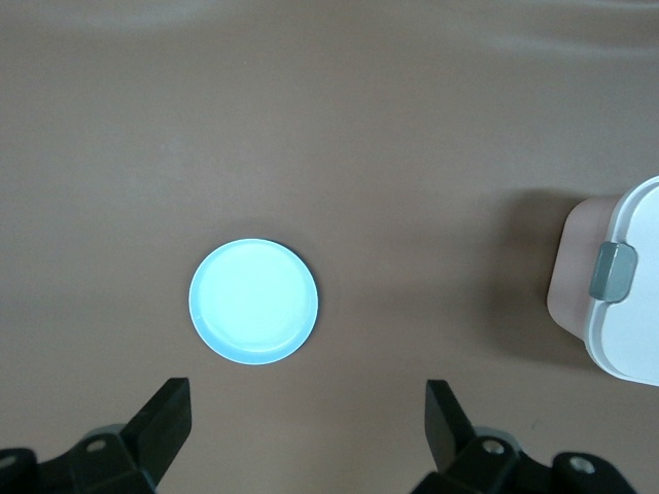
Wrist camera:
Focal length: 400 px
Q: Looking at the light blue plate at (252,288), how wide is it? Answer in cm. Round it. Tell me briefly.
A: The real-world width of the light blue plate at (252,288) is close to 19 centimeters.
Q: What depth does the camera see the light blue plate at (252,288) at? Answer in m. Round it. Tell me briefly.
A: The camera sees the light blue plate at (252,288) at a depth of 0.59 meters.
